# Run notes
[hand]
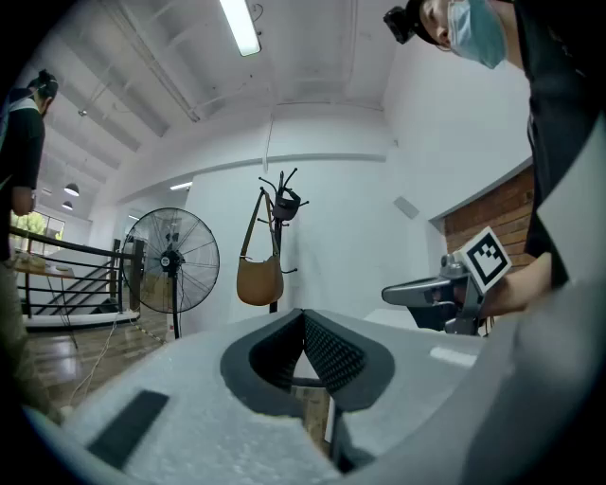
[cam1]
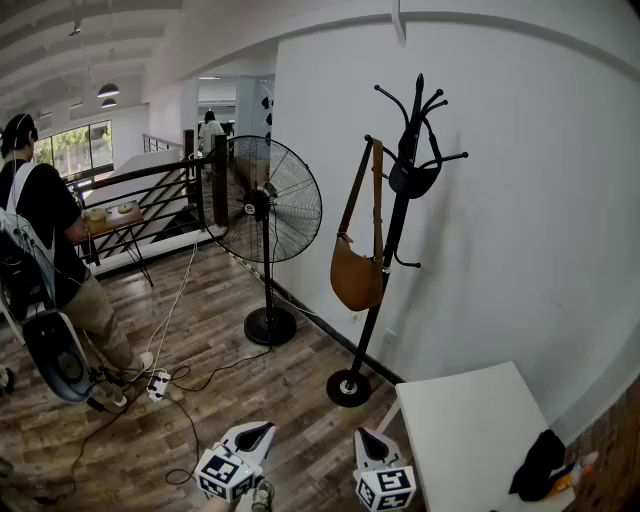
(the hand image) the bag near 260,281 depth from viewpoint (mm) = 683
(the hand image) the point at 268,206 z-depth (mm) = 790
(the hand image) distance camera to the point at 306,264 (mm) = 1159
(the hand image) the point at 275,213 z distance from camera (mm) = 851
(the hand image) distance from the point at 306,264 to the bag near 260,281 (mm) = 532
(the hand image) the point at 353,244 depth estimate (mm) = 1153
